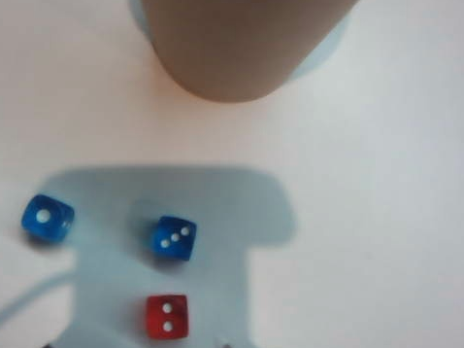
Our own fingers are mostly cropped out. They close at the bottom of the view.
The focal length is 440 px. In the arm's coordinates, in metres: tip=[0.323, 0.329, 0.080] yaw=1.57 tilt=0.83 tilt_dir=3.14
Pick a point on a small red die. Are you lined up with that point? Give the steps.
Small red die: at (166, 310)
Where the gripper would land if lowered straight down: (147, 334)
Gap right in the image ≈ 0.006 m
Gap up in the image ≈ 0.006 m
Image right, in the arm's axes = (cos(yaw), sin(yaw)) = (cos(1.57), sin(1.57)) = (0.001, 1.000)
Image up, in the arm's axes = (-sin(yaw), cos(yaw)) = (-1.000, 0.001)
Move = gap right × image right + gap up × image up = 0.006 × (0.001, 1.000) + 0.006 × (-1.000, 0.001) = (-0.006, 0.006) m
New position = tip + move = (0.323, 0.329) + (-0.006, 0.006) = (0.317, 0.335) m
Distance to move = √((-0.006)² + 0.006²) = 0.008 m
Lined up (within 0.02 m)? 0.008 < 0.02, so yes
